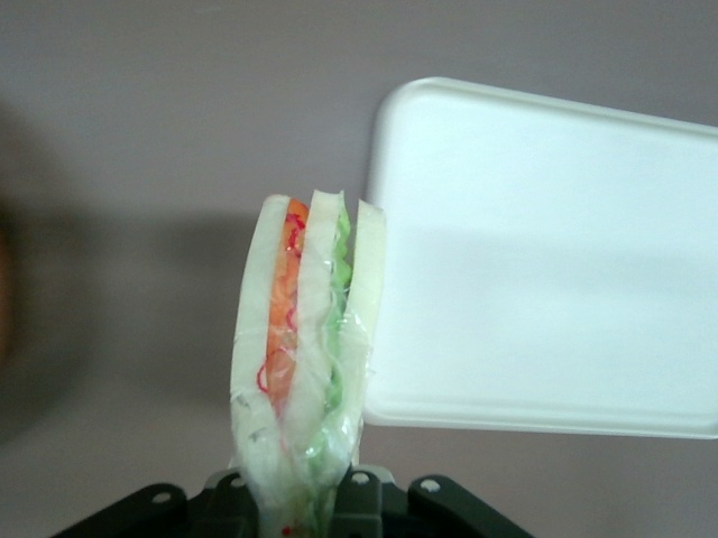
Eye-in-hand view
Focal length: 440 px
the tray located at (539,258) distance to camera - 35.4 cm
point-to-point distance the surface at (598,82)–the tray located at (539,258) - 14.2 cm
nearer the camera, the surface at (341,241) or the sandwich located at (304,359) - the sandwich located at (304,359)
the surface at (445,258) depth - 34.3 cm
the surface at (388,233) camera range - 33.3 cm
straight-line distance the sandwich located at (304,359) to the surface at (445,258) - 23.6 cm
